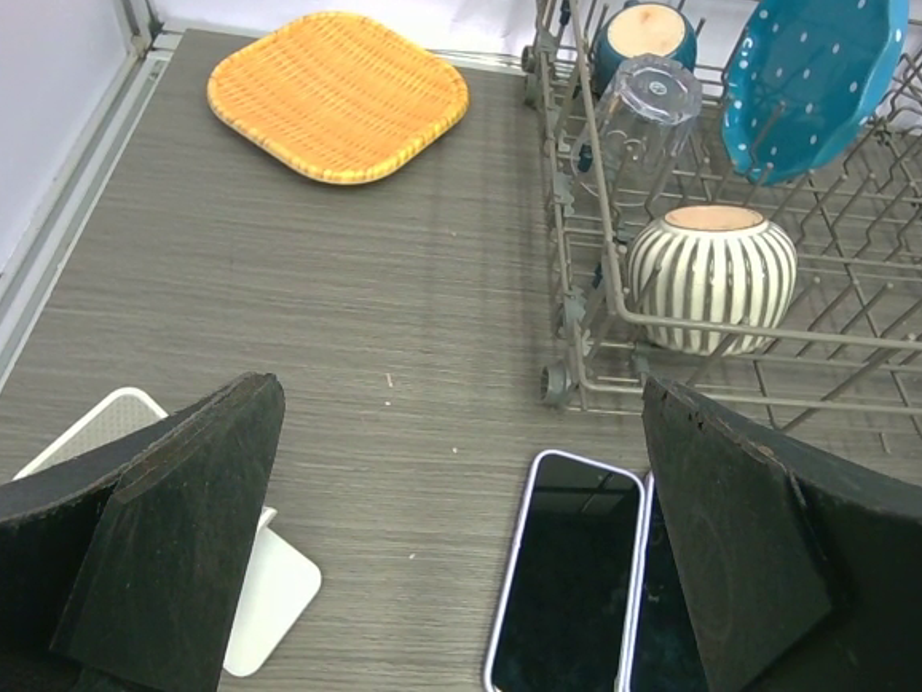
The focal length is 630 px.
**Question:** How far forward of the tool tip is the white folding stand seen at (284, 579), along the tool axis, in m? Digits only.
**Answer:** 0.027

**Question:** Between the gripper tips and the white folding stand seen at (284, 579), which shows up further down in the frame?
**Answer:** the white folding stand seen at (284, 579)

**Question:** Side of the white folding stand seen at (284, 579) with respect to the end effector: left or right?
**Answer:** left

